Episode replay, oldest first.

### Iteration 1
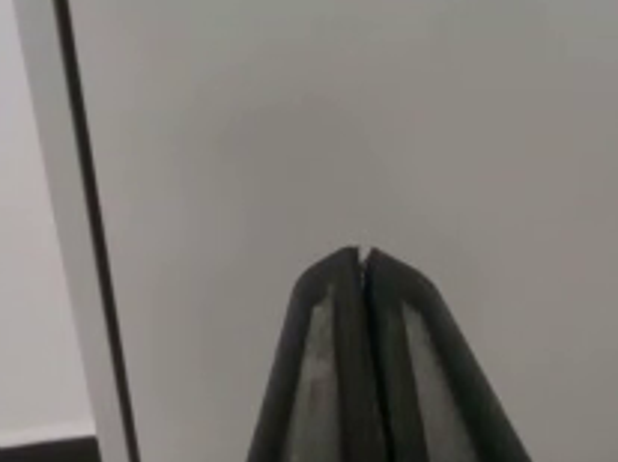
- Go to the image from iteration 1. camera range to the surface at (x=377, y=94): 27 cm.
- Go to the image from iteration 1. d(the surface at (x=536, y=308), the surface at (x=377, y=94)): 11 cm.

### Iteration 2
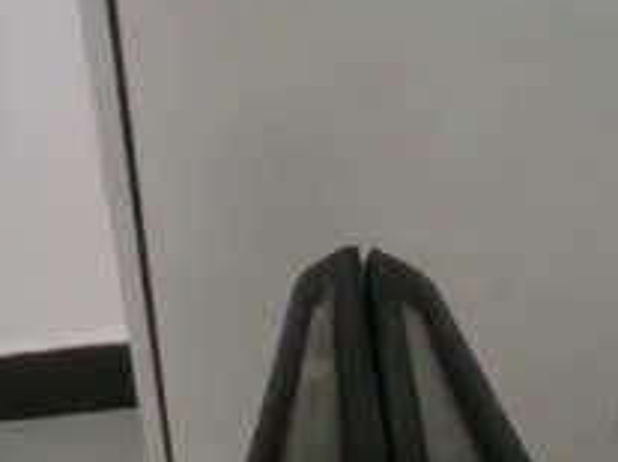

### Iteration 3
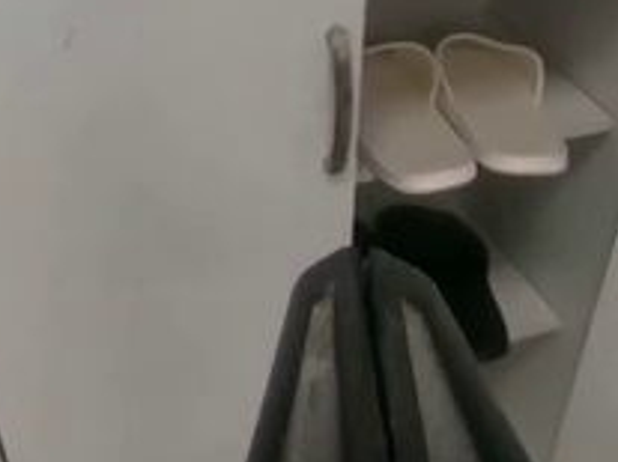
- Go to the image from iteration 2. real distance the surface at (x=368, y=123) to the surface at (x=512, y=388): 20 cm.

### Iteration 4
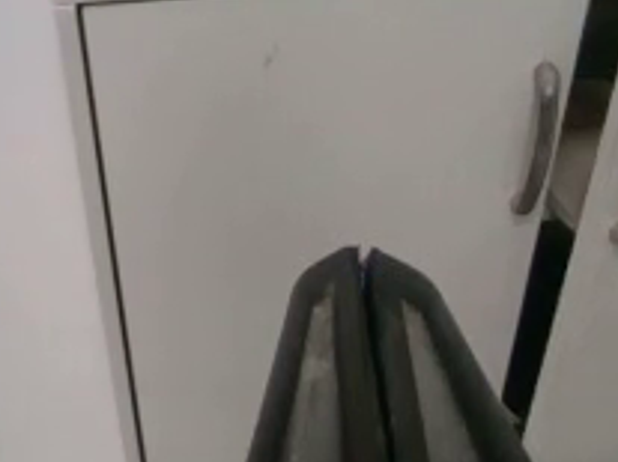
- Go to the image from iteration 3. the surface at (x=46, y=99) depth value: 51 cm.
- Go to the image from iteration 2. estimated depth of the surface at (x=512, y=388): 52 cm.
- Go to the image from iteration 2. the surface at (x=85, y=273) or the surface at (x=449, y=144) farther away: The surface at (x=85, y=273).
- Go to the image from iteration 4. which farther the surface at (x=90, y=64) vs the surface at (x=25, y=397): The surface at (x=25, y=397).
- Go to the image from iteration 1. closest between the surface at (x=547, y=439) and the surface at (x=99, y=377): The surface at (x=99, y=377).
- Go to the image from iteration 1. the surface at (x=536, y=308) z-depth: 33 cm.
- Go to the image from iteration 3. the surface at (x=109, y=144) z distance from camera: 54 cm.
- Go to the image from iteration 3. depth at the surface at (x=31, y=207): 54 cm.
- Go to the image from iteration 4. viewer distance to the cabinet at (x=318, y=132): 52 cm.
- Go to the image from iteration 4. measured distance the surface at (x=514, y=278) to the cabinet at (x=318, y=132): 19 cm.
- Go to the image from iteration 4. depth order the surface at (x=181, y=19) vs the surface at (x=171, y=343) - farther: The surface at (x=171, y=343).
